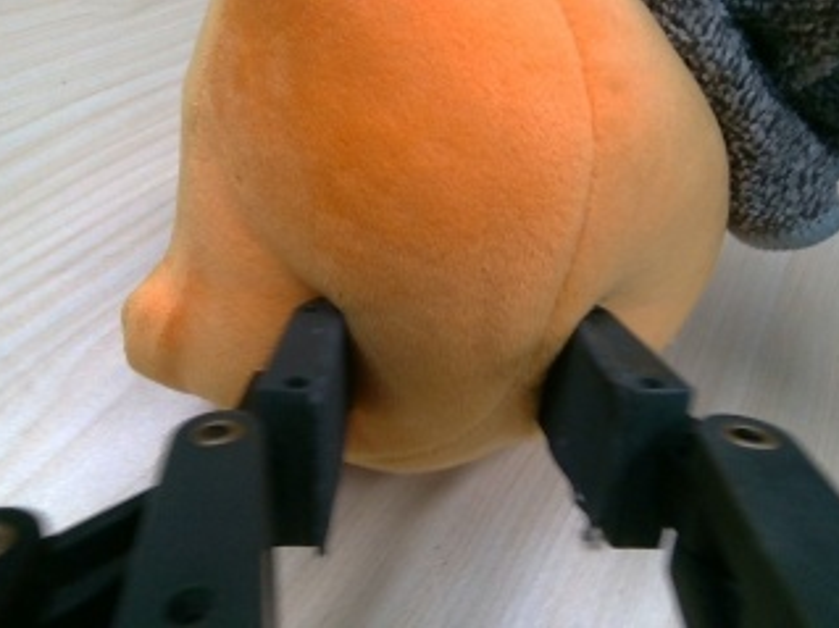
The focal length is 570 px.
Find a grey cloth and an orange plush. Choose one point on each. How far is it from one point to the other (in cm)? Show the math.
Grey cloth: pixel (824, 69), depth ≈ 11.3 cm
Orange plush: pixel (453, 161), depth ≈ 7.6 cm
Difference across the image ≈ 8.2 cm
Depth difference = 11.3 − 7.6 = 3.7 cm
Distance = √(difference across the image² + depth difference²) = √(8.2² + 3.7²) = 9.0 cm
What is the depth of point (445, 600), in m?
0.135
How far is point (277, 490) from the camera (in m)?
0.073
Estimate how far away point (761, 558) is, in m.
0.051
